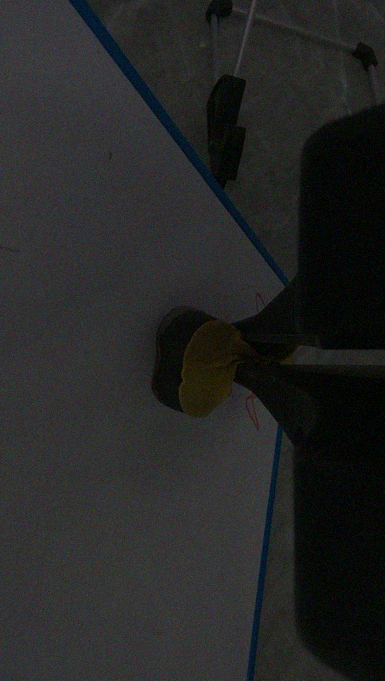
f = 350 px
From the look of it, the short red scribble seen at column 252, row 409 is 18.6 cm from the camera.
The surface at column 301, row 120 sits 28.0 cm from the camera.
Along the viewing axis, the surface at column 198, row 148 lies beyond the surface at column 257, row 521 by 6.3 cm.
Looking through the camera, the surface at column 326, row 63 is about 30.4 cm away.
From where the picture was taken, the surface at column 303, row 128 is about 27.8 cm away.
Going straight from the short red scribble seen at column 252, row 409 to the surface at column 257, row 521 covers 5.9 cm.
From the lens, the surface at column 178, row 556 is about 13.8 cm away.
